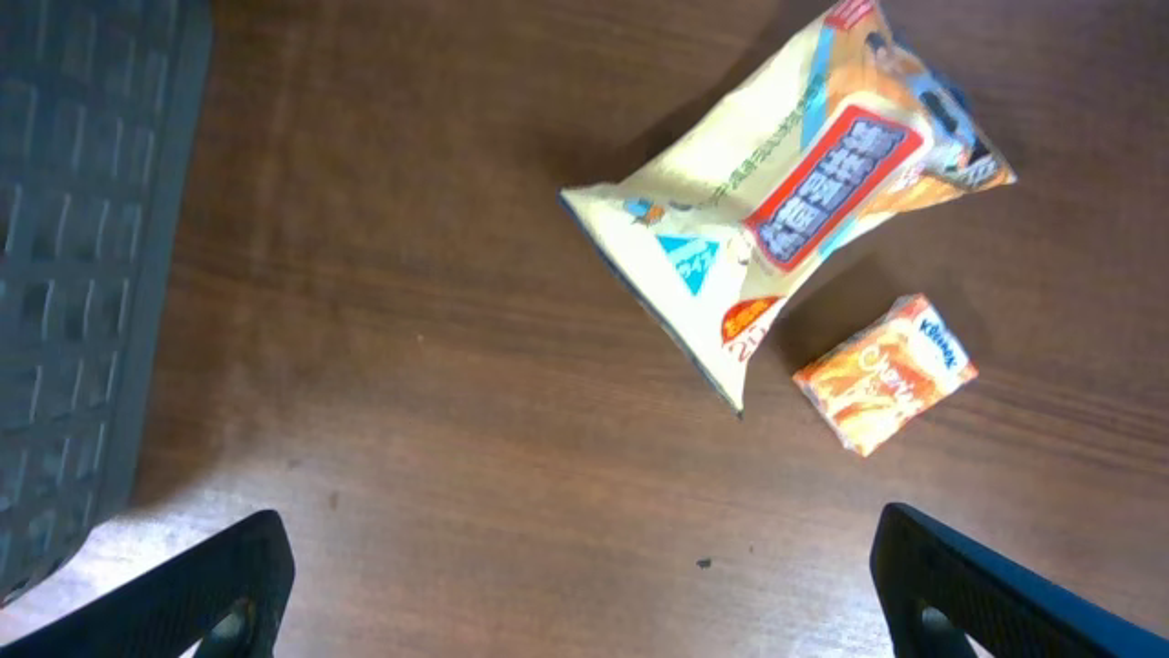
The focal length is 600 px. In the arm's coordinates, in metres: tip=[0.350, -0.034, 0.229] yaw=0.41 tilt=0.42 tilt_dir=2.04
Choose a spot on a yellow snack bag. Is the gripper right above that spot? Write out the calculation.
Yellow snack bag: pixel (842, 143)
Spot straight below the gripper: (595, 377)
Gap right in the image ≈ 0.116 m
Gap up in the image ≈ 0.117 m
Image right, in the arm's axes = (cos(yaw), sin(yaw)) = (cos(0.41), sin(0.41)) = (0.917, 0.399)
Image up, in the arm's axes = (-sin(yaw), cos(yaw)) = (-0.399, 0.917)
Move = gap right * image right + gap up * image up = 0.116 * (0.917, 0.399) + 0.117 * (-0.399, 0.917) = (0.060, 0.154) m
Target = tip + move = (0.350, -0.034) + (0.060, 0.154) = (0.410, 0.120) m
Length of the move = sqrt(0.060^2 + 0.154^2) = 0.165 m
Lined up (within 0.02 m)? 0.165 >= 0.02, so no
